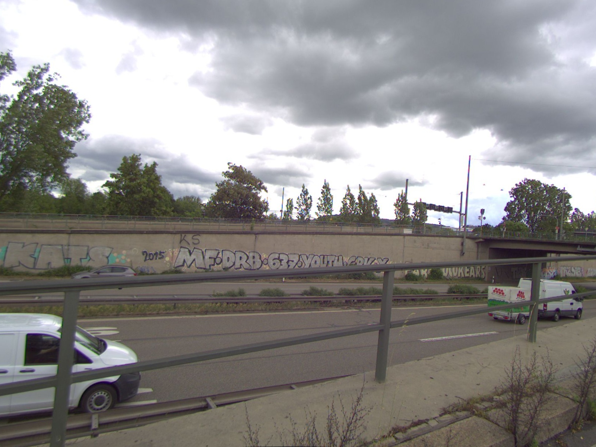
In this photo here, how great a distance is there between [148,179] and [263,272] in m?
16.9

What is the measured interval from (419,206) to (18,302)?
207ft

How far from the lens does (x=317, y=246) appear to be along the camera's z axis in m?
41.4

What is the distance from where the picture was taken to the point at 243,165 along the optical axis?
4794 cm

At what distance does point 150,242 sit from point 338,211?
4221cm

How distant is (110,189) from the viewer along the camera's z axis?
39.6 metres

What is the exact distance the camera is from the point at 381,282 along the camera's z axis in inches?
1574

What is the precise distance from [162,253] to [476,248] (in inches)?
1902

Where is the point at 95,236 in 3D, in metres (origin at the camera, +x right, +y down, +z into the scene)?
(-16.37, 1.02, 29.37)

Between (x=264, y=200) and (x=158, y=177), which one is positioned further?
(x=264, y=200)

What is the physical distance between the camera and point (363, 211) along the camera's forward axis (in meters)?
67.0

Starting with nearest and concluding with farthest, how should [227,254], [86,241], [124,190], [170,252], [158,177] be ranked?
[86,241]
[170,252]
[227,254]
[124,190]
[158,177]

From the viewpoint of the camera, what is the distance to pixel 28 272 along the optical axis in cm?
2668

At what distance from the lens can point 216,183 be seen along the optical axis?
47.2 meters

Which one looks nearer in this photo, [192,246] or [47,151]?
[192,246]

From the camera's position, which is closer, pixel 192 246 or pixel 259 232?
pixel 192 246

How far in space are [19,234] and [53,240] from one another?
2127 millimetres

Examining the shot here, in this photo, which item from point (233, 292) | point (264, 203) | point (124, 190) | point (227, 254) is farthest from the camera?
point (264, 203)

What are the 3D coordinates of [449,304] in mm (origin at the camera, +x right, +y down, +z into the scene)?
(11255, 5772, 27370)

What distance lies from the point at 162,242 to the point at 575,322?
102ft

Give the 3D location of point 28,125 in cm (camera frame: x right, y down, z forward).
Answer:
(-2661, -928, 3574)

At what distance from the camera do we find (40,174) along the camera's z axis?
136ft

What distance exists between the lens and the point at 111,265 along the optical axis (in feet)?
98.3
